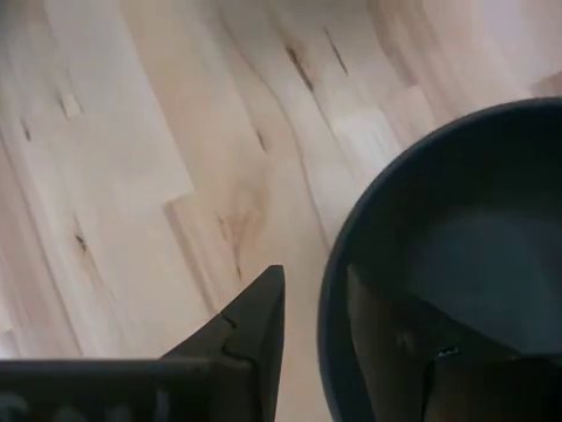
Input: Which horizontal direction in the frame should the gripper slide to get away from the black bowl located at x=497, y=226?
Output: left
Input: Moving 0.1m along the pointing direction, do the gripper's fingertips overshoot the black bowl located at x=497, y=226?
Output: yes
